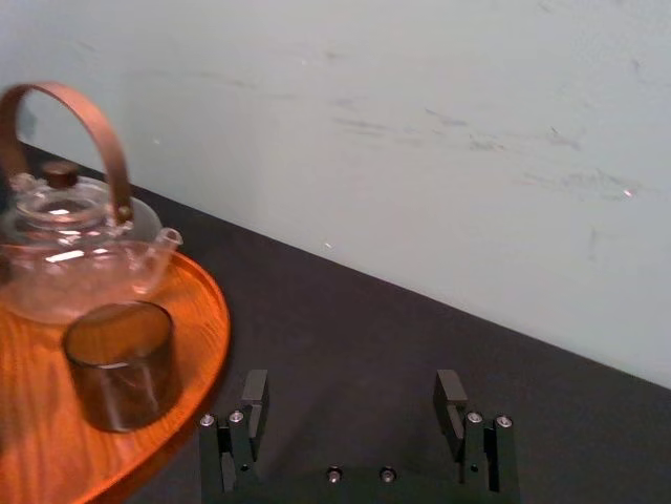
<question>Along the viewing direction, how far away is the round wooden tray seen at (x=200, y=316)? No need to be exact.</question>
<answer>0.38 metres</answer>
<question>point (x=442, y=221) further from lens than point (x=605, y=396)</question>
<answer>yes</answer>
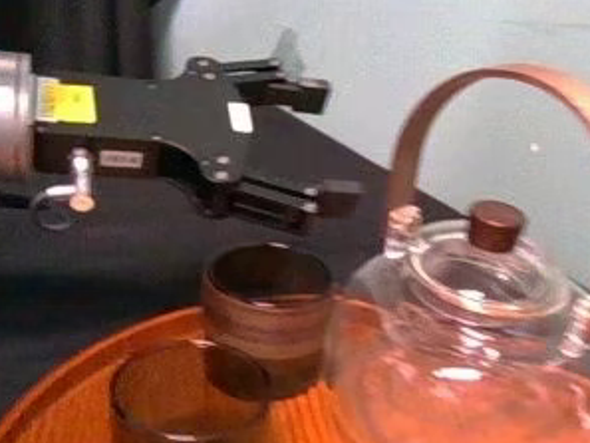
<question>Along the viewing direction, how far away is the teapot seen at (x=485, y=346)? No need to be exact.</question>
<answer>0.33 metres</answer>
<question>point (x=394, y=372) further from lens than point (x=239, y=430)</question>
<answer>yes</answer>
